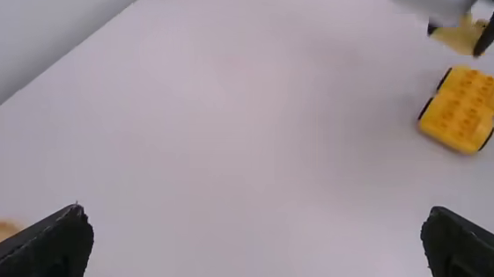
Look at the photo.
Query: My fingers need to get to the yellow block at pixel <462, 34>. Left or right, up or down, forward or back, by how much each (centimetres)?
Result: right: 15.9, up: 0.4 and forward: 18.5
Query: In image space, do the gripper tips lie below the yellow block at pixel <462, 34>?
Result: yes
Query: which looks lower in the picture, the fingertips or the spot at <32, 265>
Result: the spot at <32, 265>
